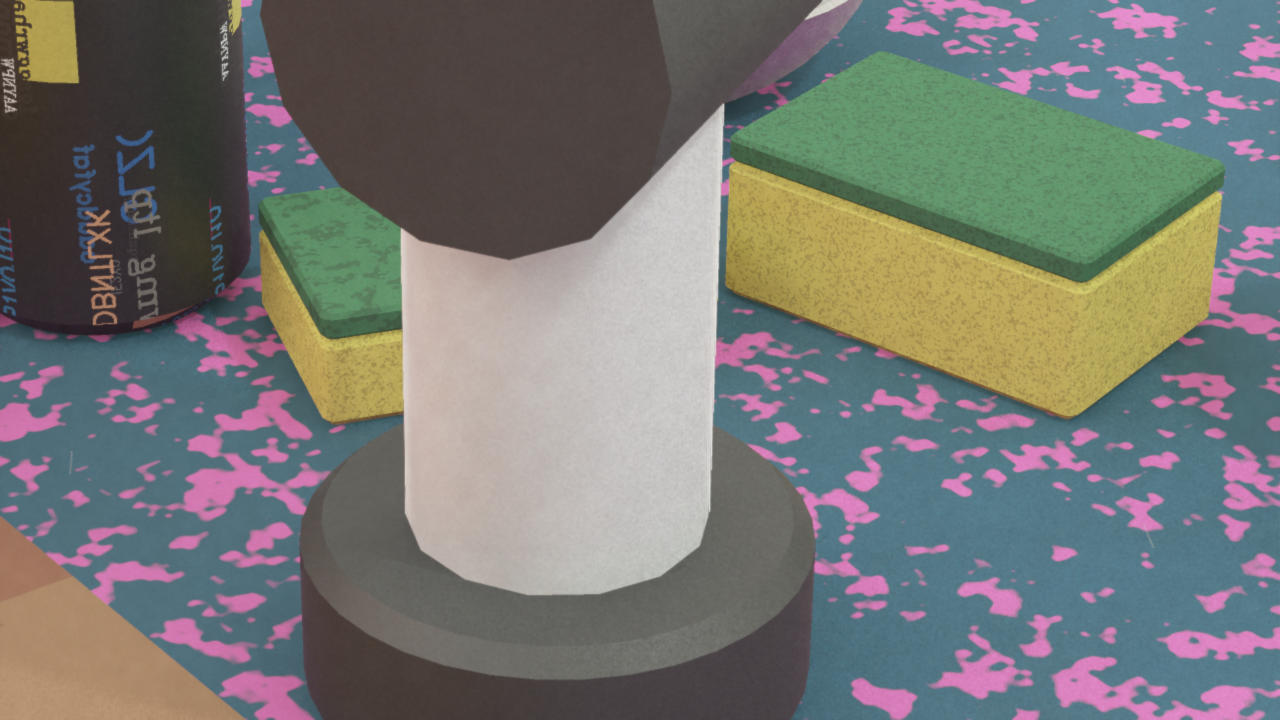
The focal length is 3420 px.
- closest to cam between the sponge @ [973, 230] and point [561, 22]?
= point [561, 22]
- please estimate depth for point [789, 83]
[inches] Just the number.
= 33.5
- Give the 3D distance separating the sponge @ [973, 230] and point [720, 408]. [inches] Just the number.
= 2.5
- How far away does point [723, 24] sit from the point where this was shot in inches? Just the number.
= 20.9
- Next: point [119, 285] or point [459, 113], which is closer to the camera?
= point [459, 113]
